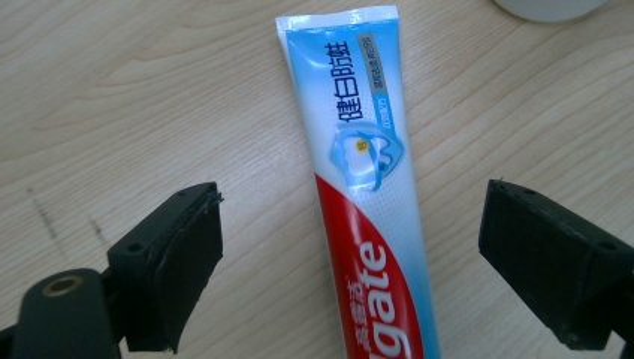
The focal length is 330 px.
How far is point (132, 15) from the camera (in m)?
0.17
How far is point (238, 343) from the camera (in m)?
0.15
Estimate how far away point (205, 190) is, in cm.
9.1
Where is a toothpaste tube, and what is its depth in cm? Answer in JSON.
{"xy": [340, 47], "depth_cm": 14.7}
